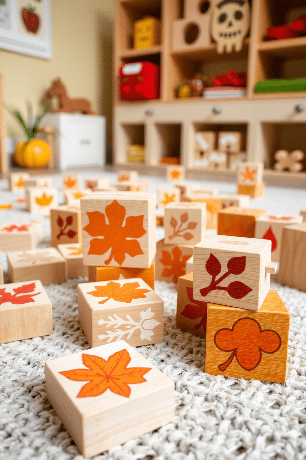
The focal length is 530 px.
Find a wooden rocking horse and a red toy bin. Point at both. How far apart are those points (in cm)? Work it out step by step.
Wooden rocking horse: at (67, 100), depth ≈ 269.2 cm
Red toy bin: at (139, 81), depth ≈ 253.5 cm
Gap across the image ≈ 37.9 cm
Depth gap = 269.2 - 253.5 = 15.7 cm
Distance = sqrt(gap across the image^2 + depth gap^2) = sqrt(37.9^2 + 15.7^2) = 41.0 cm
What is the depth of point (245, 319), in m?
0.920
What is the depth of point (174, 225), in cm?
118.9
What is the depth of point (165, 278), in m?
1.187
